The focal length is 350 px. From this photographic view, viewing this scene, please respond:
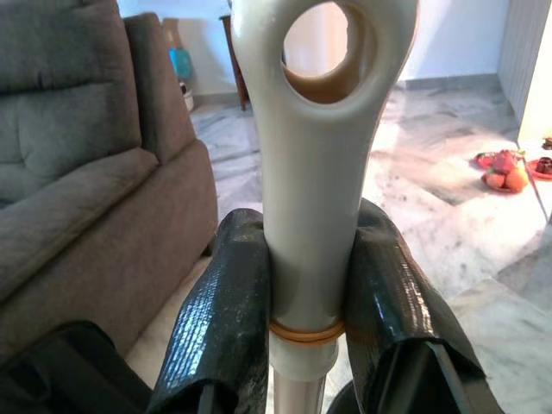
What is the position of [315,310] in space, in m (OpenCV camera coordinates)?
(0.009, 0.025, 0.084)

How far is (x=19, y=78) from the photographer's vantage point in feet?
2.997

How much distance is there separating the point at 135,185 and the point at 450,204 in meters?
1.195

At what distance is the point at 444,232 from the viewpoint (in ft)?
4.276

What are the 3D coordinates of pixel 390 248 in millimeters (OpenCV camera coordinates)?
(24, 9, 76)

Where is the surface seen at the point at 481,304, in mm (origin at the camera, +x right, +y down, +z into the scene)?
(590, 289, 1021)

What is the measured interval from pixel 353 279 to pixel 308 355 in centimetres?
3.2

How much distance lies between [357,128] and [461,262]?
127.0cm

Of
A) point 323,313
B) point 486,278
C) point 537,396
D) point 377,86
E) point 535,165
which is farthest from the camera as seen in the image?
point 535,165

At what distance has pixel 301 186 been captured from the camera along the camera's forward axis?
0.217 feet

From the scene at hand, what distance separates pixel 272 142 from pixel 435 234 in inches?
54.06

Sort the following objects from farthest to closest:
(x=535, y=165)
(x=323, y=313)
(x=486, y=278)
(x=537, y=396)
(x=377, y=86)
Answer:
(x=535, y=165), (x=486, y=278), (x=537, y=396), (x=323, y=313), (x=377, y=86)

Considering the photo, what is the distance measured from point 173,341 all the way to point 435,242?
1341mm

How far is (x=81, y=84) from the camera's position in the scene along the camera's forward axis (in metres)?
0.868

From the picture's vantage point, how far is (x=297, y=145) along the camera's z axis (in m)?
0.062

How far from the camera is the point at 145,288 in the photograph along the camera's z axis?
900mm

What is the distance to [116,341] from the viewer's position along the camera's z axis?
840 mm

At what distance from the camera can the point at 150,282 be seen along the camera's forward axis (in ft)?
2.996

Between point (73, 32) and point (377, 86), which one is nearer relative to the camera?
point (377, 86)

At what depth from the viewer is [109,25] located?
32.35 inches

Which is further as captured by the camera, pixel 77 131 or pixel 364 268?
pixel 77 131

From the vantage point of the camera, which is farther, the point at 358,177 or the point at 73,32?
the point at 73,32
